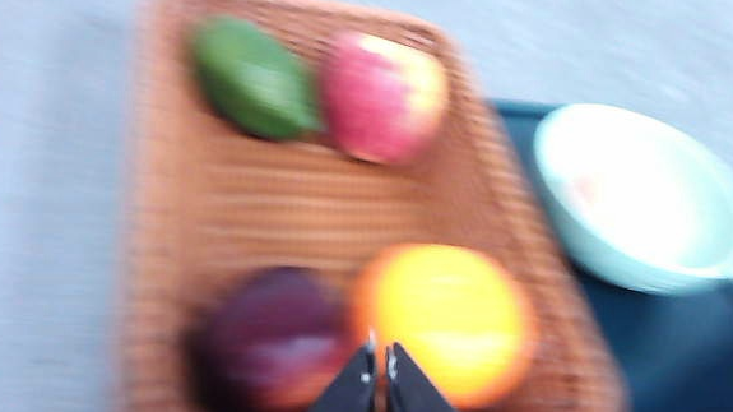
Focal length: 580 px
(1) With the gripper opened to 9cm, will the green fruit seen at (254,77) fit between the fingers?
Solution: Yep
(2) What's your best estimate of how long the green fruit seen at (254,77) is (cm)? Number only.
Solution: 9.2
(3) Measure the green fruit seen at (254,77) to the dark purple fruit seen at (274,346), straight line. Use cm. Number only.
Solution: 17.2
